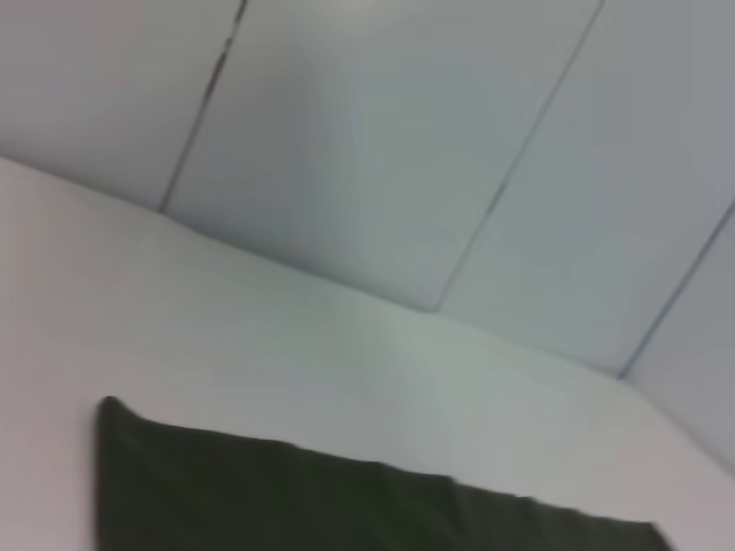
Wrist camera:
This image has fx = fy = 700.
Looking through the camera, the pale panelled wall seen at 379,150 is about 32.6 inches away.
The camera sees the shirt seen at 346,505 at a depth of 17.6 inches.
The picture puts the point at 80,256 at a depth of 23.9 inches.
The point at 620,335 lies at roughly 42.5 inches from the camera.
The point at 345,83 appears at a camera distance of 30.8 inches.
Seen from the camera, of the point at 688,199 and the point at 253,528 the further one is the point at 688,199.
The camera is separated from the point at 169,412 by 17.8 inches.
